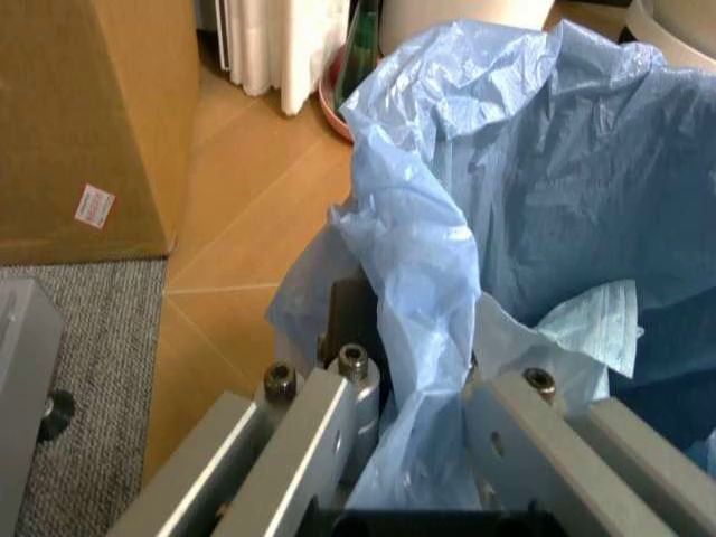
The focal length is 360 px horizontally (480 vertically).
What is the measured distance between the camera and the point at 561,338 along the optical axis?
0.623 feet

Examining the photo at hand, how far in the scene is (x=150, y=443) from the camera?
1.226 feet

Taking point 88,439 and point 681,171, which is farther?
point 88,439

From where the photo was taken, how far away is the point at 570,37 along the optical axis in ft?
0.45

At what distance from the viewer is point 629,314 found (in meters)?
0.18

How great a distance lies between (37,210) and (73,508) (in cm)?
23.6

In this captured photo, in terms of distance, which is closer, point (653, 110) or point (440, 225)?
point (440, 225)

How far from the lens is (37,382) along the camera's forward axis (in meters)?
0.33

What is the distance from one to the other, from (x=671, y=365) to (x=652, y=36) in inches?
43.41

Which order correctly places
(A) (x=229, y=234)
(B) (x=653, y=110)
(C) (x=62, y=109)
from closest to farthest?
(B) (x=653, y=110) < (C) (x=62, y=109) < (A) (x=229, y=234)

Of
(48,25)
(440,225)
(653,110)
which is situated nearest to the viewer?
(440,225)

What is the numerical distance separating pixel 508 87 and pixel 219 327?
1.320 ft

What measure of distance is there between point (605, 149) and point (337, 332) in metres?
0.14

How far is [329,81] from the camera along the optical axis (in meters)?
0.69

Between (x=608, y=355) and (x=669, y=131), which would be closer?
(x=669, y=131)

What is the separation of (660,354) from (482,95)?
0.495 feet

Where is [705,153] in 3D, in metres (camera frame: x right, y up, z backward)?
(0.144, 0.036, -0.147)

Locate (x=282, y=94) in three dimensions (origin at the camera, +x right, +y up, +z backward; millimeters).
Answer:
(-128, 233, -634)

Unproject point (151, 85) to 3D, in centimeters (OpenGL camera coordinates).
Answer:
(-22.6, 15.4, -39.7)

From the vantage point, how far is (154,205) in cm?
41.8

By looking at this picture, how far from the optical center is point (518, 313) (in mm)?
213

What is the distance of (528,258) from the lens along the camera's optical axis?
194mm

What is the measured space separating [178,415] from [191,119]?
1.134ft
